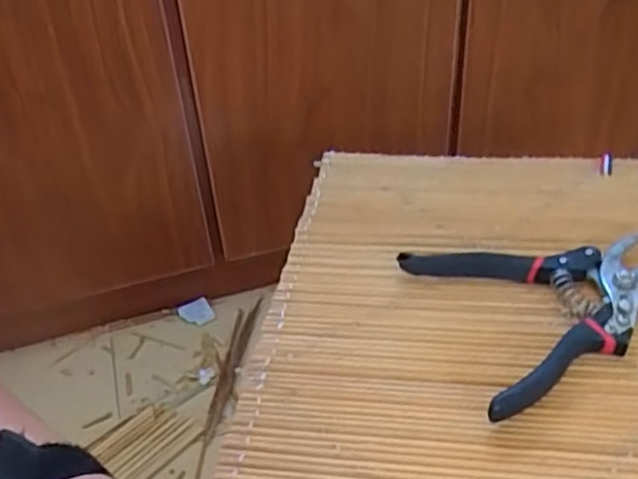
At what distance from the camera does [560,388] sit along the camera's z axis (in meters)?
0.40

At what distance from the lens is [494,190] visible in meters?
0.55

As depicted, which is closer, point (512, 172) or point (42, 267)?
point (512, 172)

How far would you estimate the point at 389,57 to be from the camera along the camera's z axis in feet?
3.12

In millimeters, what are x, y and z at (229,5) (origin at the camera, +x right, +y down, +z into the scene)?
(-105, -276, 826)

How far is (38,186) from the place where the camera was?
0.86m

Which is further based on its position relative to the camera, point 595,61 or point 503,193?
point 595,61

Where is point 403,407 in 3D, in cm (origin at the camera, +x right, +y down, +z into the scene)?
(4.8, 9.7, 39.5)

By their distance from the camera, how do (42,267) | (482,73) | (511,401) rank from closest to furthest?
(511,401)
(42,267)
(482,73)

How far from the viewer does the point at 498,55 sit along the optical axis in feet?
3.33

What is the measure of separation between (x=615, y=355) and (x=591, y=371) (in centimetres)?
2.0

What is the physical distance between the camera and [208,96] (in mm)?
919

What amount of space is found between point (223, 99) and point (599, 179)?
1.753 feet

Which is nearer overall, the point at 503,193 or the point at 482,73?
the point at 503,193

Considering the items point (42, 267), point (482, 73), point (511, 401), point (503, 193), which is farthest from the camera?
point (482, 73)

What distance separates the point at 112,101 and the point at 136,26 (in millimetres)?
98

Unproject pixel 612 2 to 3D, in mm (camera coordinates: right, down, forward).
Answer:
(432, -350, 1015)

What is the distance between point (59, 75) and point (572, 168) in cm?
54.9

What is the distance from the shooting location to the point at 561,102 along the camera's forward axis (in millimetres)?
1084

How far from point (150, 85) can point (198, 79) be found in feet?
0.25

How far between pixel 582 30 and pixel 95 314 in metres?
0.83

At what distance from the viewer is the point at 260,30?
873 millimetres

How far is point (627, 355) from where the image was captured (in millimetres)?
410
